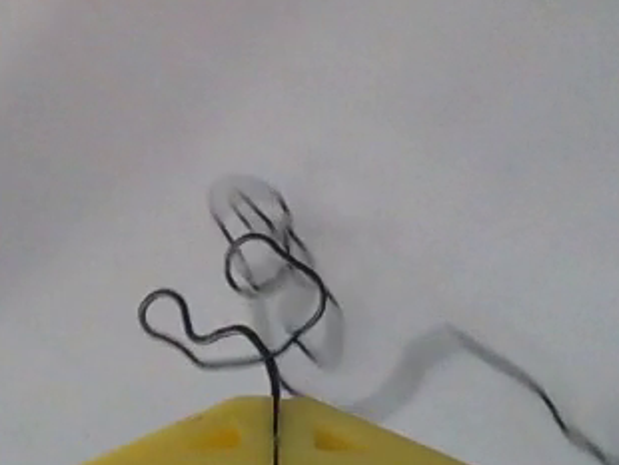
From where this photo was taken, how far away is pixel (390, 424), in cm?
26.5cm
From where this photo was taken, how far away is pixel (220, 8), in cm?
33.5cm
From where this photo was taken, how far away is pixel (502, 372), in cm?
25.4cm
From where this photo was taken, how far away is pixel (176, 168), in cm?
32.6cm
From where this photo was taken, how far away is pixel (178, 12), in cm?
34.5cm
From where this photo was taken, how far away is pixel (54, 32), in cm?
37.6cm
